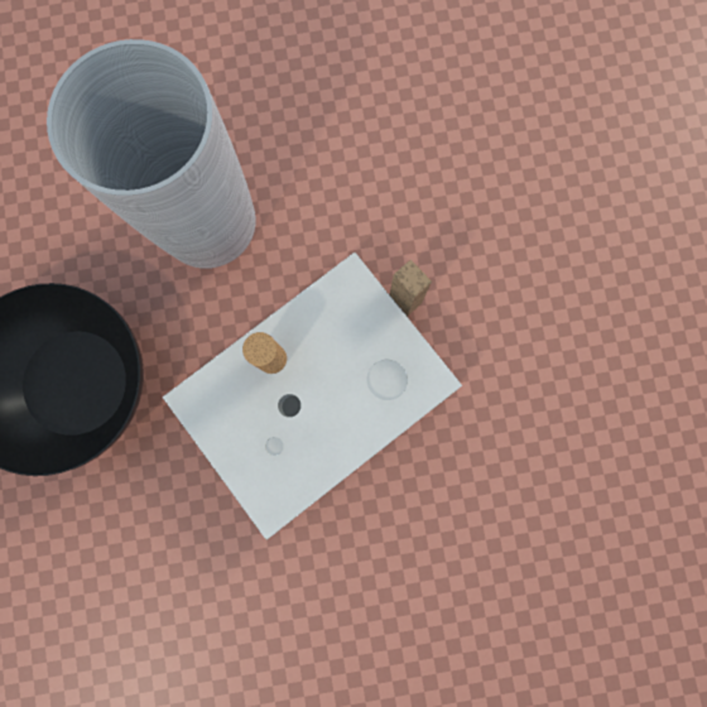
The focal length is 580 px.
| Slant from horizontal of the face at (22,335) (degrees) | 47 |
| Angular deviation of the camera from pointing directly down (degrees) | 8 |
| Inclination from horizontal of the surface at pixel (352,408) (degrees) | 0 |
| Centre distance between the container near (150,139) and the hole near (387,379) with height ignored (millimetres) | 199 |
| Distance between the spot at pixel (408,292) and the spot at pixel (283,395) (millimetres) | 117 |
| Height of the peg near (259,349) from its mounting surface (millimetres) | 52 |
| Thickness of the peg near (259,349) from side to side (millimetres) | 22 |
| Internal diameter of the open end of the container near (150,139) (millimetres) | 86 |
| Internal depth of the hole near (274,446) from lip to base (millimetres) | 3 |
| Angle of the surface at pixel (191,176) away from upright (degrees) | 1 |
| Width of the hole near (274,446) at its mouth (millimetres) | 13 |
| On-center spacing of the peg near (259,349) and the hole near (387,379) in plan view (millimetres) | 86 |
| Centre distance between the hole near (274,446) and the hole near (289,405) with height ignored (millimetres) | 31 |
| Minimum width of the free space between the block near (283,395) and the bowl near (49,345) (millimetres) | 15 |
